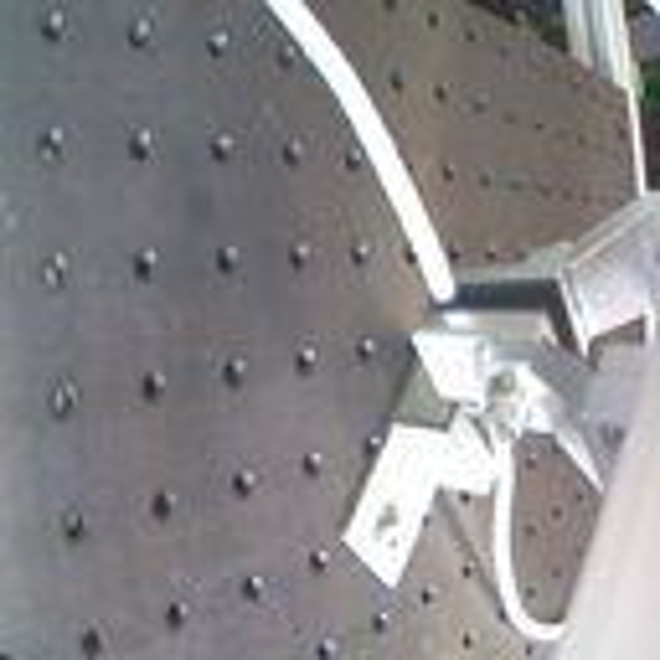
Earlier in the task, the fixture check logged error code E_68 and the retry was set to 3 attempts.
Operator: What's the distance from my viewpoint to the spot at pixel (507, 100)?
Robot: Approximately 238 millimetres.
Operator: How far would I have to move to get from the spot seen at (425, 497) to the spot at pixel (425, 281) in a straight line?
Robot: The distance is about 61 millimetres.
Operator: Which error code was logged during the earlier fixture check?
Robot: The error code logged was E_68.
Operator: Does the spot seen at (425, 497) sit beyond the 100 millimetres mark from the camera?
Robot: yes
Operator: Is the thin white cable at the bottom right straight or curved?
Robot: It is curved, bending round in a loop near the bottom.
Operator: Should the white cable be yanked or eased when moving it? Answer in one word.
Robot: Eased
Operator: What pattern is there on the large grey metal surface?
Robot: It has a regular grid of small round holes.
